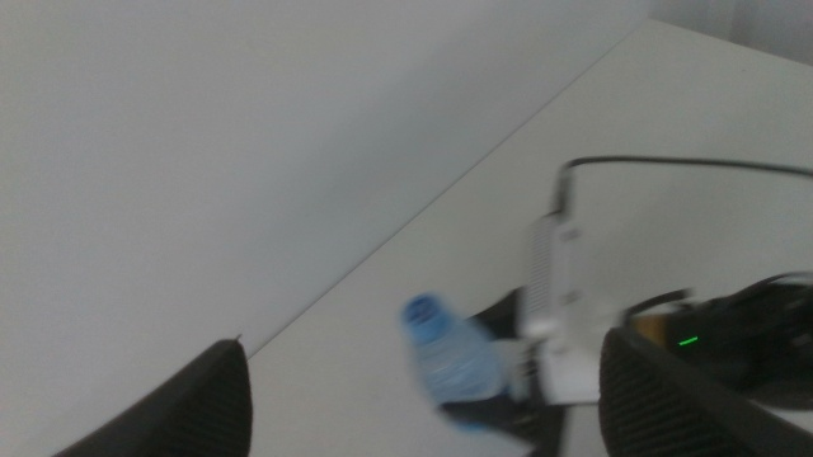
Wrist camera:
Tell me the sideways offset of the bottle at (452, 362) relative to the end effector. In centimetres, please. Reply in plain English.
2.5 centimeters right, roughly.

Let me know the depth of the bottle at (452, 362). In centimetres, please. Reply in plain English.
Close to 36.0 centimeters.

